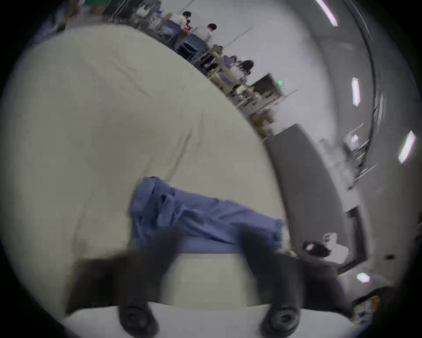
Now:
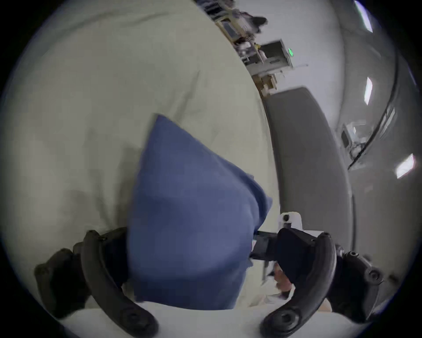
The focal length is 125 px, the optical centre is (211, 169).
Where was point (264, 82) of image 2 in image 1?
[263, 118]
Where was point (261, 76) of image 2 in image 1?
[259, 113]
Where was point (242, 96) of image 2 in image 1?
[250, 162]
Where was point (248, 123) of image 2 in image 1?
[255, 179]
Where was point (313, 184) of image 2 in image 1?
[311, 205]
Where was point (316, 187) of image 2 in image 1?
[314, 207]
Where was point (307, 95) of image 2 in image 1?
[299, 131]
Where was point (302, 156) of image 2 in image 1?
[300, 186]
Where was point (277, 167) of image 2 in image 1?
[282, 199]
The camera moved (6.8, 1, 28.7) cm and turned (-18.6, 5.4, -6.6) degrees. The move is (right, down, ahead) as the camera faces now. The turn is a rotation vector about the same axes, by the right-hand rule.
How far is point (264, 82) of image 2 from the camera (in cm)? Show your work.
Match in image 1: (263, 118)
Lens distortion: too large to triangulate
Estimated depth ≈ 428.3 cm
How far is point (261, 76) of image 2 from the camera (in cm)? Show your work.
Match in image 1: (259, 113)
Lens distortion: too large to triangulate
Estimated depth ≈ 455.6 cm
